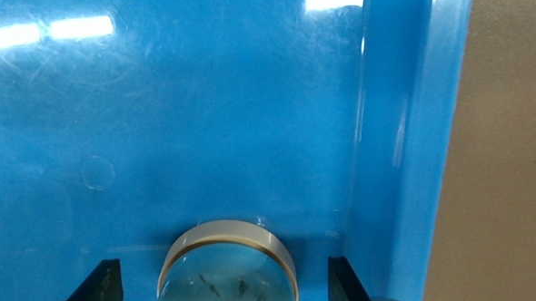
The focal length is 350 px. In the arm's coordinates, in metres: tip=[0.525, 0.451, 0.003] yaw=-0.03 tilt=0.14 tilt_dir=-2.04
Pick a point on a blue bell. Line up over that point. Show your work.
Blue bell: at (224, 286)
Where the gripper would land: (224, 264)
Offset right in the picture ≈ 0.004 m
Offset up in the picture ≈ 0.010 m (measured parallel to the ground, though from here the point appears below the landing spot)
Picture right, in the arm's axes = (cos(yaw), sin(yaw)) = (cos(-0.03), sin(-0.03)) = (1.000, -0.030)
Picture up, in the arm's axes = (-sin(yaw), cos(yaw)) = (0.030, 1.000)
Move = offset right × picture right + offset up × picture up = 0.004 × (1.000, -0.030) + 0.010 × (0.030, 1.000) = (0.004, 0.010) m
Goal = tip + move = (0.525, 0.451) + (0.004, 0.010) = (0.529, 0.461) m
Length of the move = √(0.004² + 0.010²) = 0.011 m
Already lined up (within 0.02 m)? 0.011 < 0.02, so yes
